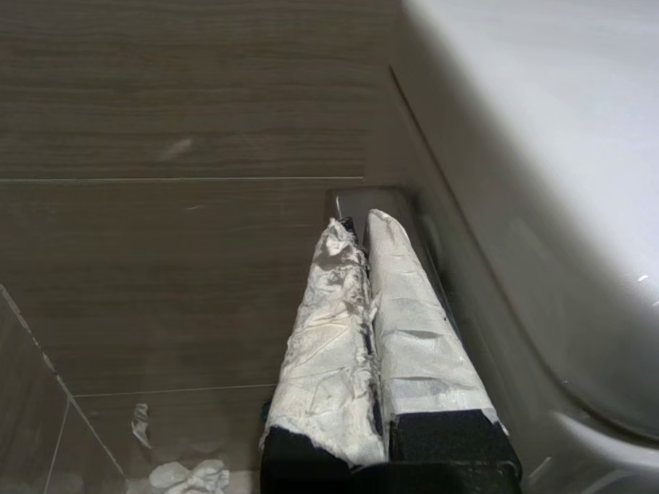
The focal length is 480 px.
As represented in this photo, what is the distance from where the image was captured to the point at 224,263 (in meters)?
0.411

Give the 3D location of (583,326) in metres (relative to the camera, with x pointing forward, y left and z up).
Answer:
(0.085, -0.045, -0.014)

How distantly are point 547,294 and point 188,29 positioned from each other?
0.255 metres

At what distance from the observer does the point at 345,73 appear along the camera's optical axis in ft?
0.965

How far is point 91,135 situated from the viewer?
0.315 m

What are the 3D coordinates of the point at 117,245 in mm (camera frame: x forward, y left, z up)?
(389, 175, 2)

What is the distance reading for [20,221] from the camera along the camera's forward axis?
363mm

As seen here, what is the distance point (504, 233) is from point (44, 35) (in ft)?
0.928

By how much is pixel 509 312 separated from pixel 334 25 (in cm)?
22.4

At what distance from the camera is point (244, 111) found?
0.307 metres

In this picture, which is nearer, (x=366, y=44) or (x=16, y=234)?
(x=366, y=44)

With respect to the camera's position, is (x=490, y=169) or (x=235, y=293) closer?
(x=490, y=169)

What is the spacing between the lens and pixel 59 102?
29.6 cm

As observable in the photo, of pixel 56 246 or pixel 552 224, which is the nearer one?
pixel 552 224

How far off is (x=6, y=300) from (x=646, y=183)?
0.491 m

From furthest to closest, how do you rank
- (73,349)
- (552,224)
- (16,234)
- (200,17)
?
(73,349) → (16,234) → (200,17) → (552,224)

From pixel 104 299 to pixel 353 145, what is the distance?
282 millimetres

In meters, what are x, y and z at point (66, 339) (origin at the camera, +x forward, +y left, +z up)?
(0.482, 0.272, -0.096)

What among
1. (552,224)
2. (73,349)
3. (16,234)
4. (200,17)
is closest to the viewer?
(552,224)

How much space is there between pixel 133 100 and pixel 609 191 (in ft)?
0.939

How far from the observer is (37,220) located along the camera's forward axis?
363 millimetres

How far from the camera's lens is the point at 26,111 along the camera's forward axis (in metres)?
0.298

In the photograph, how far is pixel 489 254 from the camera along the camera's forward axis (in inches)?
4.44
